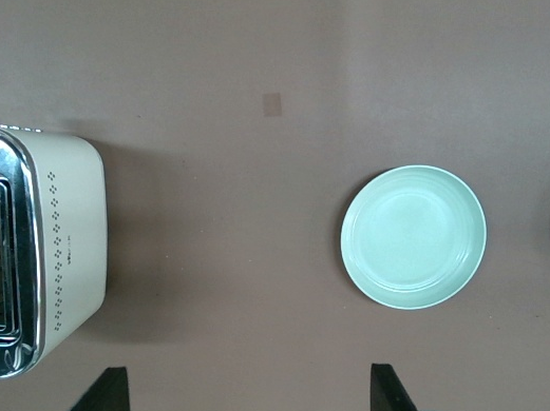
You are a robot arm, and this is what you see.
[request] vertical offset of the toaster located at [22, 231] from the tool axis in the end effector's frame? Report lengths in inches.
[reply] The up/down move of the end effector in its own frame that lines it up with the toaster located at [22, 231] is 1.3in up.
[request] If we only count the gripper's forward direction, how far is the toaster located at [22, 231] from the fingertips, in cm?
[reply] Still 21.4cm.
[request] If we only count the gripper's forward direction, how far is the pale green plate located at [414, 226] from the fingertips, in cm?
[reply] Still 40.2cm.
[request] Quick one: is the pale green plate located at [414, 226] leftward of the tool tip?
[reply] no
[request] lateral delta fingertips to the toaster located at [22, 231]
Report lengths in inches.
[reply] 8.9in left to line up with the toaster located at [22, 231].
